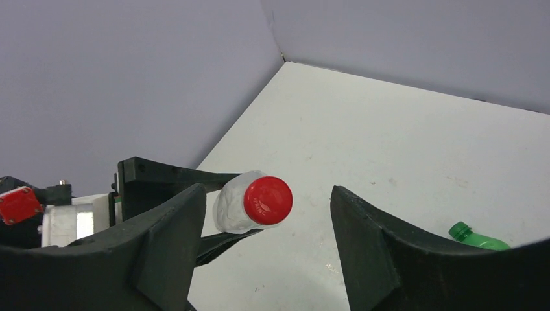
- If a robot used the red cap at <268, 194>'s position as its estimate of where the green bottle at <461, 232> is, which way would that estimate be off in the image, left or right?
= left
- When shrinking the frame from the right edge only, which survives the crop longest, the red cap at <268, 194> or the green bottle at <461, 232>?
= the red cap
